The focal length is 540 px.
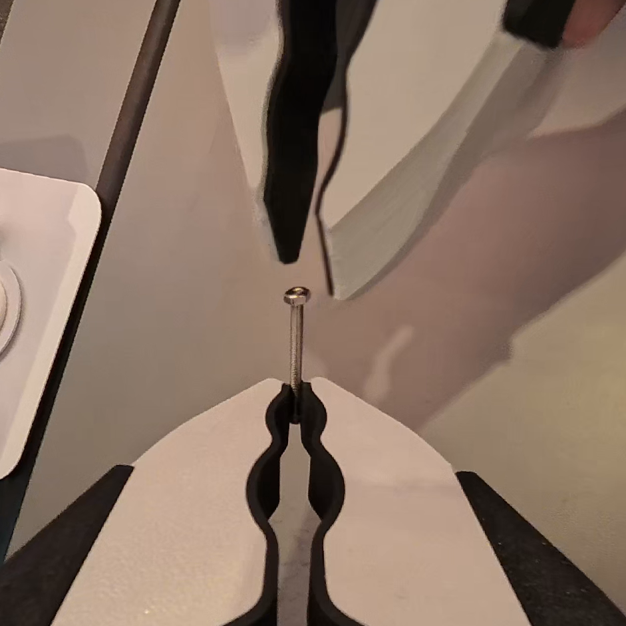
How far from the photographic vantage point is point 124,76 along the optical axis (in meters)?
0.43

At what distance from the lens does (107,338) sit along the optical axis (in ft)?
1.21

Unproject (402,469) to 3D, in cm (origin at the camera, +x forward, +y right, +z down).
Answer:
(9.3, 1.6, 2.9)

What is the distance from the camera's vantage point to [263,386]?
0.12m

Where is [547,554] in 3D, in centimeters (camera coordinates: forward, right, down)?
(7.5, 3.5, 3.7)

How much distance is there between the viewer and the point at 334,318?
0.31 meters

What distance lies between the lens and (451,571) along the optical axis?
0.234 feet

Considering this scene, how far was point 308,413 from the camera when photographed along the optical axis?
115mm

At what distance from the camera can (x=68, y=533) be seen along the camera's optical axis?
0.247 ft

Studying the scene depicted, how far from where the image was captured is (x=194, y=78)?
403mm

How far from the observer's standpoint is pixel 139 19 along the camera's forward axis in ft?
1.45

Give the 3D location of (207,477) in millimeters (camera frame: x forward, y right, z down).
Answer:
(89, -18, 30)
